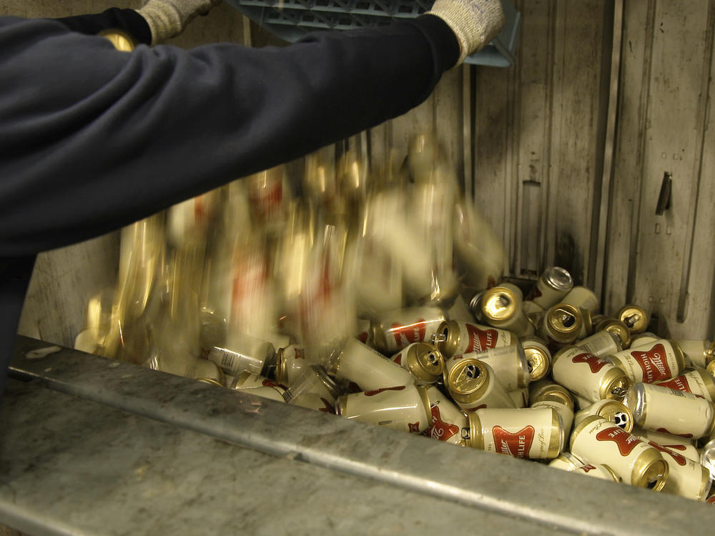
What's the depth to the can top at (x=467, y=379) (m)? 1.276 metres
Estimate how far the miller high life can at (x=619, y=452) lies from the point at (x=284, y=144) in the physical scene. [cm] 56.6 centimetres
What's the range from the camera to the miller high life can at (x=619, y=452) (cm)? 115.7 centimetres
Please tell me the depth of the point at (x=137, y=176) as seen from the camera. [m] 0.797 metres
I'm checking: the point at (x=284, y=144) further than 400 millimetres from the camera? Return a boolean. true
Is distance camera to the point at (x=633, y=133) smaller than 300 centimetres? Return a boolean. true
